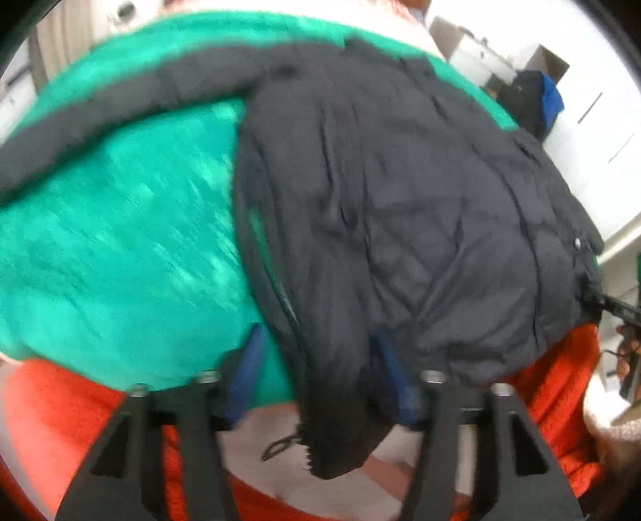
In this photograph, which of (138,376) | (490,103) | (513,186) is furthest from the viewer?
(490,103)

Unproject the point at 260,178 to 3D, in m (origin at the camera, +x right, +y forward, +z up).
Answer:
(-0.038, 0.156, 0.059)

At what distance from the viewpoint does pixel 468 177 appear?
0.195 m

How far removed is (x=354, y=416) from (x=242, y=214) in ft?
0.449

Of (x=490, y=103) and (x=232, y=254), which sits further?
(x=490, y=103)

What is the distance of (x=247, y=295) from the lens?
0.155 metres

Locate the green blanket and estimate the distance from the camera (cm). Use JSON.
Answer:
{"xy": [120, 249], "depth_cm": 14.0}

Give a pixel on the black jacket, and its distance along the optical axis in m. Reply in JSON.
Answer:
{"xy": [401, 209], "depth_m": 0.158}

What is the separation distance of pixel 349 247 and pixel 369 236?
0.017 meters

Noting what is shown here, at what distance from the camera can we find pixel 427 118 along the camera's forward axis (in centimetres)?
24.8

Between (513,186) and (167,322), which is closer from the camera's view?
(167,322)

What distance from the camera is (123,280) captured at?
13.4cm

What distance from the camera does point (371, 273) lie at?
144 millimetres

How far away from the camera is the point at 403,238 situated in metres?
0.153

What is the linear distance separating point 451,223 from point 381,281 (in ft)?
0.247

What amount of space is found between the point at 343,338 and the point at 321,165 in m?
0.113

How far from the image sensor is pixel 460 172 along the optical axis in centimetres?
19.5

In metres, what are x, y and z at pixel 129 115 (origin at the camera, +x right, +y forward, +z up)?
(-0.194, 0.163, 0.157)

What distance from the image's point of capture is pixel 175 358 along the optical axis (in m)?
0.129
